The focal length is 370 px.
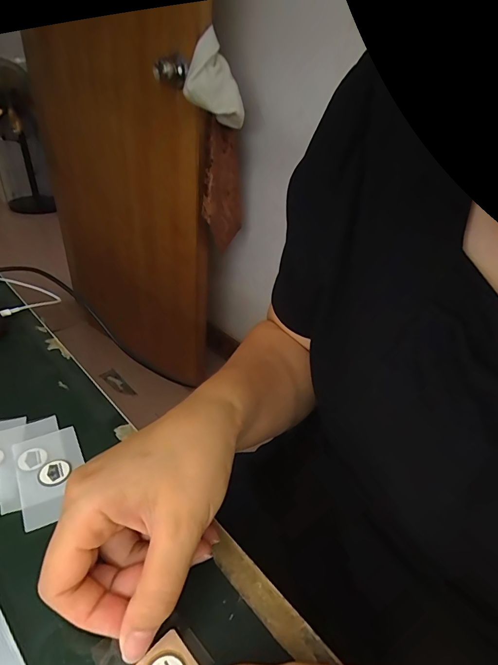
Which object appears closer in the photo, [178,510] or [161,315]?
[178,510]

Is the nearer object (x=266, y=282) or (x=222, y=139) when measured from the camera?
(x=222, y=139)

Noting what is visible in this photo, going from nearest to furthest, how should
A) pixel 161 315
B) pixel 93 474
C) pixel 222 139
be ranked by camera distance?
pixel 93 474 < pixel 222 139 < pixel 161 315

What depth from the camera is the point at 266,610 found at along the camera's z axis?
0.198m

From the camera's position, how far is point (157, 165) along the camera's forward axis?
37.75 inches

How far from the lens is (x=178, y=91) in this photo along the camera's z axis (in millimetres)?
917

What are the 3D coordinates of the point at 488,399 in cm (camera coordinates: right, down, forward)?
(12.9, 3.6, 20.1)

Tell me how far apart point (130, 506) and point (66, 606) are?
5.1cm

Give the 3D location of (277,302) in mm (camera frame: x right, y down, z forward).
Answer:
(28, -30, 367)

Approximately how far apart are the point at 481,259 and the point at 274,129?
1.030m

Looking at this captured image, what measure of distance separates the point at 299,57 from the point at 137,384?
1.172 m

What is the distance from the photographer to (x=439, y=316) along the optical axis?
209 millimetres

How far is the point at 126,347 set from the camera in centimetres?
134.5

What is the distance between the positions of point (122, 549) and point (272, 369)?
0.532 feet

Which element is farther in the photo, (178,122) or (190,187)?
(190,187)

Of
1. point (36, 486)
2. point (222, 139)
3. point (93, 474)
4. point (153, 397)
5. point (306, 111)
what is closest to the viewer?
point (93, 474)

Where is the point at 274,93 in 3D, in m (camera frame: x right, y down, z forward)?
(0.068, -0.646, 1.008)

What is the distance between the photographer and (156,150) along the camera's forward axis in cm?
93.3

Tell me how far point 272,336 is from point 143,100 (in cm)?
80.4

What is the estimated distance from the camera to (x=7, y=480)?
24.7 cm

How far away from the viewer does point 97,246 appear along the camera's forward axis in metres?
1.330

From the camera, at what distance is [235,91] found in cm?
87.0

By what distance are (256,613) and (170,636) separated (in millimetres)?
45
